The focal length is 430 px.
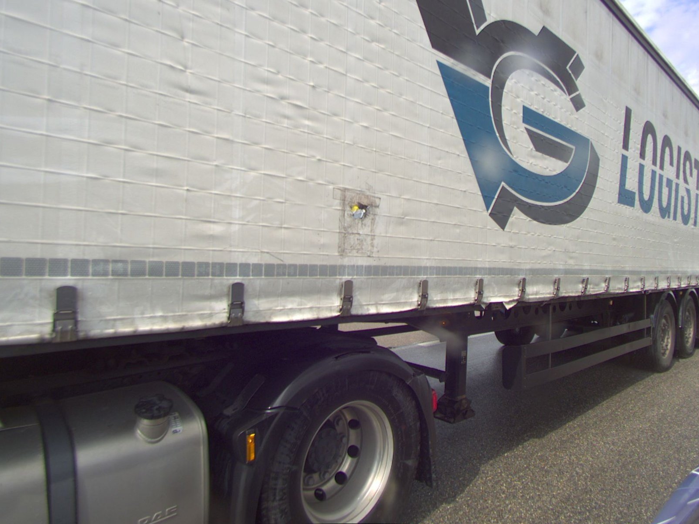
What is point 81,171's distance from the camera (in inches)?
50.3

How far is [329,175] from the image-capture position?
5.79ft

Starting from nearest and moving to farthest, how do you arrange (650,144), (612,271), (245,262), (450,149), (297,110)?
(245,262), (297,110), (450,149), (612,271), (650,144)

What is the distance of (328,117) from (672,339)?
21.3 feet

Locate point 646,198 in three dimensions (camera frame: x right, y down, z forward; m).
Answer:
(3.34, -0.69, 4.80)

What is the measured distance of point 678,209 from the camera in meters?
5.67

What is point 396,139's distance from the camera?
6.77 ft

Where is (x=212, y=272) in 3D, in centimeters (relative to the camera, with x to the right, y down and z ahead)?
(-46, 3, 147)

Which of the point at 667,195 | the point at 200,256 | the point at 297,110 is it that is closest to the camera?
the point at 200,256

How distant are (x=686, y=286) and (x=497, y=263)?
5.05 metres

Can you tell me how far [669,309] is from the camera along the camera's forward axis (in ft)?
19.2

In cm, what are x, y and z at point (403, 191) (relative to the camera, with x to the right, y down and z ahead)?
(28, -35, 224)

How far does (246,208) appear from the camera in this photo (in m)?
1.51

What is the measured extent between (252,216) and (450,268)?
50.6 inches

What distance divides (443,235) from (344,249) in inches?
34.0

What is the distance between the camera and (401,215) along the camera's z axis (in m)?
2.17

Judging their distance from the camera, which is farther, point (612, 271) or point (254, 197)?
point (612, 271)

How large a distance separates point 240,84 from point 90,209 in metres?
0.64

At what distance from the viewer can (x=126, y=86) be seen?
1.34 metres

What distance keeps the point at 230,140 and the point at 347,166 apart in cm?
52

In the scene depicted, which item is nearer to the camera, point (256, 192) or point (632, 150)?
point (256, 192)

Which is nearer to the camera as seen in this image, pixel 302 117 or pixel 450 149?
pixel 302 117

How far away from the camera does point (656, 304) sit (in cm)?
550
